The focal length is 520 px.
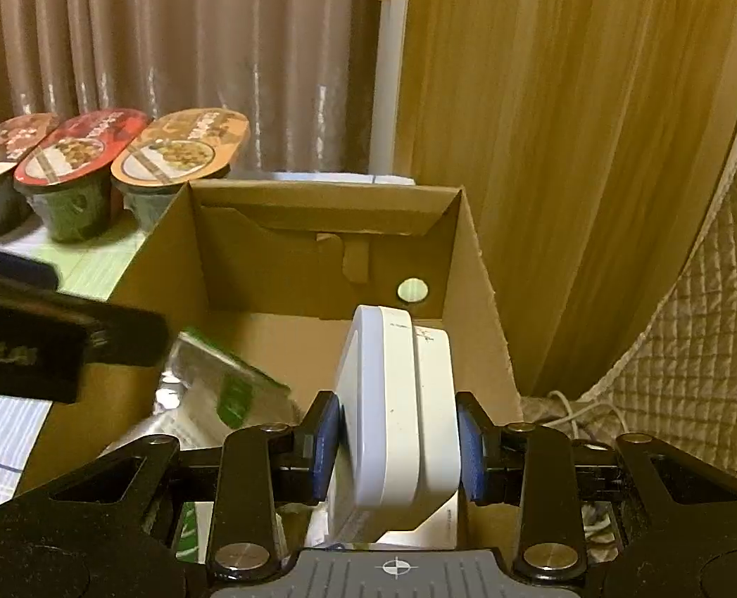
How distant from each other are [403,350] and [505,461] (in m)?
0.04

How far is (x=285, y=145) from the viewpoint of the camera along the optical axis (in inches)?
60.52

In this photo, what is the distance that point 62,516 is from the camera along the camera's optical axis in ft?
0.20

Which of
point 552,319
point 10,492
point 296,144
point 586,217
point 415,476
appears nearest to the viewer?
point 415,476

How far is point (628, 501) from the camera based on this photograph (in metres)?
0.07

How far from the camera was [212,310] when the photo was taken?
0.45m

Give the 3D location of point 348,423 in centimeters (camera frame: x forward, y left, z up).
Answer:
(13.0, 0.5, -3.1)

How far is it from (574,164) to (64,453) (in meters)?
0.67

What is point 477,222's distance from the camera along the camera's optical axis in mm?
721

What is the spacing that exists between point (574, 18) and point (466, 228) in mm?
381

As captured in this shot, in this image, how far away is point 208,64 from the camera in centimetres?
139.1

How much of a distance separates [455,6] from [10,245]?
594mm

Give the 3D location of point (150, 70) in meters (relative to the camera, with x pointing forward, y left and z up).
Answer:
(1.336, 0.642, 0.655)

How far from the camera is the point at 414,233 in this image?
15.64 inches

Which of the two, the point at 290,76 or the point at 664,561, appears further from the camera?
the point at 290,76

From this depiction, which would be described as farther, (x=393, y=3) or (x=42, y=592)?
(x=393, y=3)

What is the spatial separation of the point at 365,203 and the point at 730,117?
600mm

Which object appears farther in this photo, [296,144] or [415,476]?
[296,144]

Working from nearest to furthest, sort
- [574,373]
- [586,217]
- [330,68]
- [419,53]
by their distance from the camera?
1. [419,53]
2. [586,217]
3. [574,373]
4. [330,68]

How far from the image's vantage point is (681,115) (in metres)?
0.61

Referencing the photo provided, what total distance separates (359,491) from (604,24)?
637 mm

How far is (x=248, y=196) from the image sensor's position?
0.39m

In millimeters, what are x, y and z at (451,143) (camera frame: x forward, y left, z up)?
(645, -105, 198)
